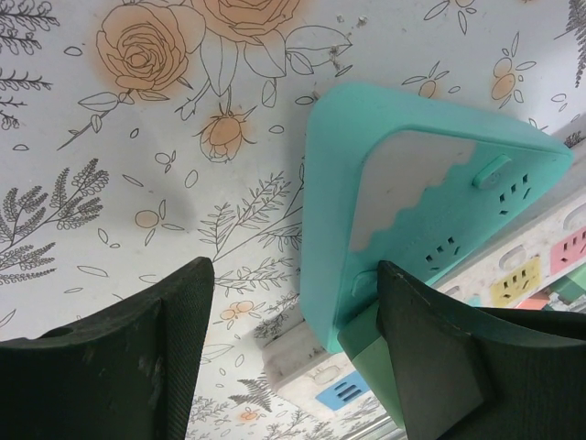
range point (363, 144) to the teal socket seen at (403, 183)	2.4 cm
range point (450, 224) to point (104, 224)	14.2 cm
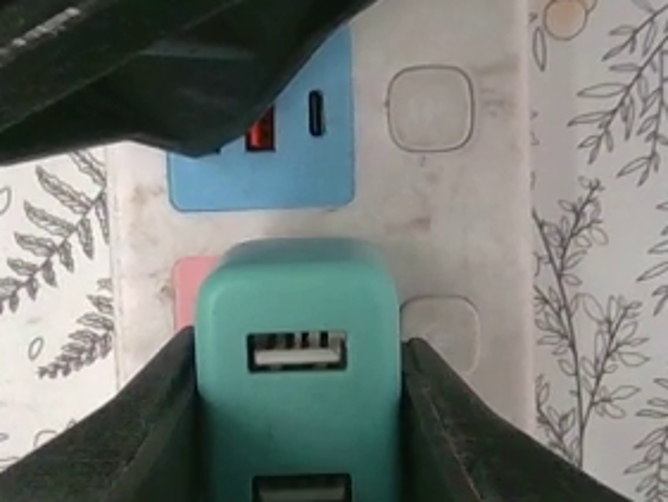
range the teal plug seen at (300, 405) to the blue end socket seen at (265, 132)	6.7 cm
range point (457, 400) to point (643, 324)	10.6 cm
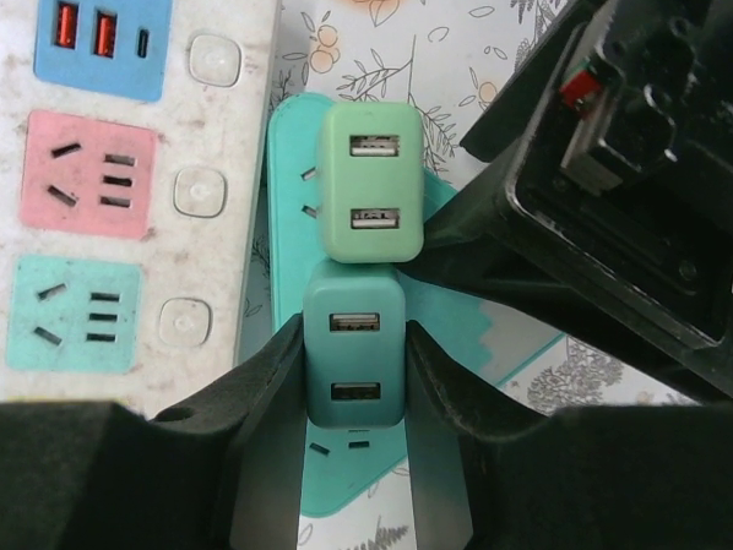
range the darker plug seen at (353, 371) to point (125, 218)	8.5 cm
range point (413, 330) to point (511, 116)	9.2 cm
